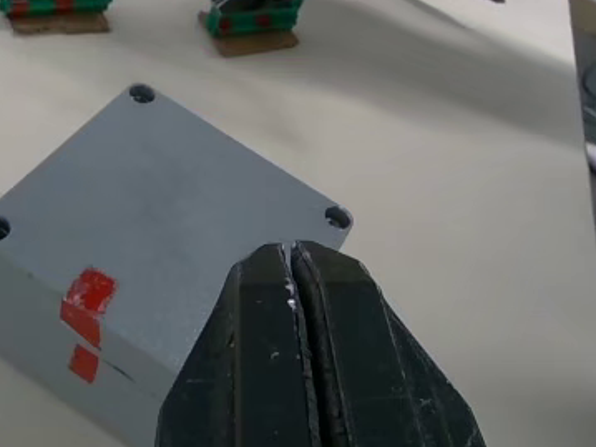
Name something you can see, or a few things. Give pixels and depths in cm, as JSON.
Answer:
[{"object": "box", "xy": [52, 316], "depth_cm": 14.8}, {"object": "lid", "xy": [168, 196], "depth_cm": 16.9}]

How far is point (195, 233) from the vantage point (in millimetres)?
165

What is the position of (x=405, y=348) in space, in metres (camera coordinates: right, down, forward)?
(0.011, 0.013, 0.072)

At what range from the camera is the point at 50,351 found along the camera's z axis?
159 millimetres

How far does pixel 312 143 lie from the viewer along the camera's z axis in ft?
0.911

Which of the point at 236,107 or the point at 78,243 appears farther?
the point at 236,107

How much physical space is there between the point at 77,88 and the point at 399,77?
163 mm

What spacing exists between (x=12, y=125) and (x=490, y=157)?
0.218 m

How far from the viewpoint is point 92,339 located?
5.78 inches

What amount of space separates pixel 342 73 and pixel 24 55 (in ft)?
0.483

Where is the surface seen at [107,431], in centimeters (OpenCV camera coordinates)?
(-5.2, 5.7, 17.3)

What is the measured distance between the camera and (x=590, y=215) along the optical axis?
1.076 feet

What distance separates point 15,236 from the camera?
14.5 cm

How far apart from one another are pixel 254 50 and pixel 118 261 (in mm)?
175

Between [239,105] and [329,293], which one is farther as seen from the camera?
[239,105]

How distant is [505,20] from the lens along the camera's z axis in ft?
1.363

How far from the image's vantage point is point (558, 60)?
410mm

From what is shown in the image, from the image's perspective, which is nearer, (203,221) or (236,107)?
(203,221)
